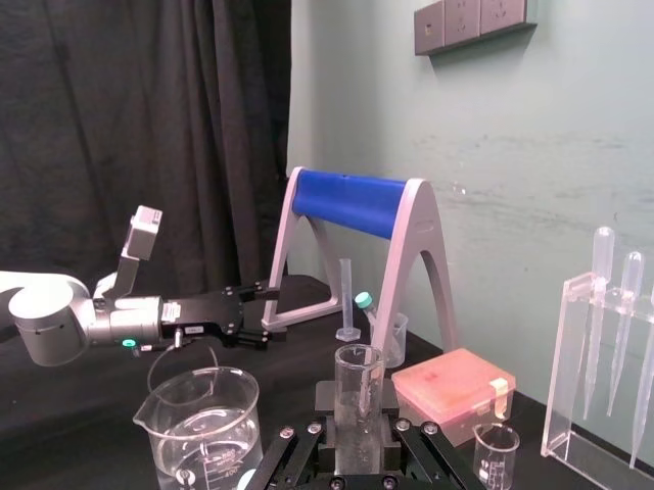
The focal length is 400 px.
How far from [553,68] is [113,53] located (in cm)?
109.7

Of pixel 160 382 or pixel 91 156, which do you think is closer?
pixel 160 382

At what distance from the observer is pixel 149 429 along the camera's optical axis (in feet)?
1.01

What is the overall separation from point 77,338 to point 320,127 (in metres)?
1.04

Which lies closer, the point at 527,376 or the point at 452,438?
the point at 452,438

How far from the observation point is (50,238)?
3.838 ft

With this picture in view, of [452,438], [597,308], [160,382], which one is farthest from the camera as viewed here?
[160,382]

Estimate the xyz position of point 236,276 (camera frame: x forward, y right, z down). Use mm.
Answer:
(1176, -276, 72)

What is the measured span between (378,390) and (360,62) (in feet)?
3.59

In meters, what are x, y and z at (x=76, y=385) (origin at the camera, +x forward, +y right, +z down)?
(0.565, -0.361, 0.190)

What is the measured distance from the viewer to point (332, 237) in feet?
4.42

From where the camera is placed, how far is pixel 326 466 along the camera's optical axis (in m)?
0.15

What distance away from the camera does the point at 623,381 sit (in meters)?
0.62

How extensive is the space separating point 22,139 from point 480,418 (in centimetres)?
129.5

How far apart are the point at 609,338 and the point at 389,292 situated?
414 millimetres

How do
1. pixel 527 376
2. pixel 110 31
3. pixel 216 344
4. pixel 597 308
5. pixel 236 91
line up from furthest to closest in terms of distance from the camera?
pixel 110 31 → pixel 236 91 → pixel 527 376 → pixel 216 344 → pixel 597 308

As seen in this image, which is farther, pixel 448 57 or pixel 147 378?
pixel 448 57

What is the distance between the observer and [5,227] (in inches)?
44.44

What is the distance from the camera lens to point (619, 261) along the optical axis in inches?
24.44

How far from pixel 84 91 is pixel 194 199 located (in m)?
0.41

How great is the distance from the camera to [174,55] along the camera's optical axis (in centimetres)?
110.2

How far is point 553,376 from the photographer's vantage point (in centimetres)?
38.4

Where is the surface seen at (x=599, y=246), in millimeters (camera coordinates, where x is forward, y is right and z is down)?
(342, 230, -4)
